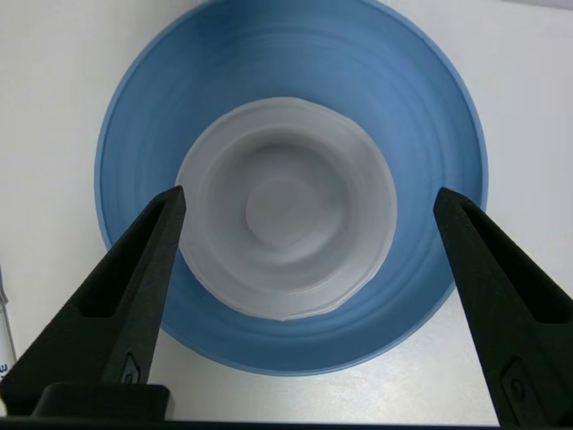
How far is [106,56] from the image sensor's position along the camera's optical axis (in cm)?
23.6

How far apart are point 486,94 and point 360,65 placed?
0.077 m

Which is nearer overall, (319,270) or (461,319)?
(319,270)

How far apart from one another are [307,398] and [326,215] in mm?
112

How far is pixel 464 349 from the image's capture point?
0.750ft

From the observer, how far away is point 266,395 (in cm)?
23.0

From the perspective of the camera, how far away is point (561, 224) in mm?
229

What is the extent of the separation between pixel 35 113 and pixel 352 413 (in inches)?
10.50

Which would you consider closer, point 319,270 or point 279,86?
point 319,270

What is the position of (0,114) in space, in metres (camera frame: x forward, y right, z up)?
(0.236, -0.180, 0.063)

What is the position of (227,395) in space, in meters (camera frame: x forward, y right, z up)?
(0.230, -0.036, -0.108)

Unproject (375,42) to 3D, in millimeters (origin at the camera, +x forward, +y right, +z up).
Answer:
(216, 49, 96)

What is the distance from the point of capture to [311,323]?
212 mm

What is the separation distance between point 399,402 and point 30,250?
24.2cm

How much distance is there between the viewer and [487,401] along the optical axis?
0.228m

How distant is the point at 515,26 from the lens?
23.2 cm

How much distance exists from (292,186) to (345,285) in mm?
58

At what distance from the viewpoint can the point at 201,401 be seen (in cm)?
23.0

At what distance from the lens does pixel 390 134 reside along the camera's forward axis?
0.226 meters

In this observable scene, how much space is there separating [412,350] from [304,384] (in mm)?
67
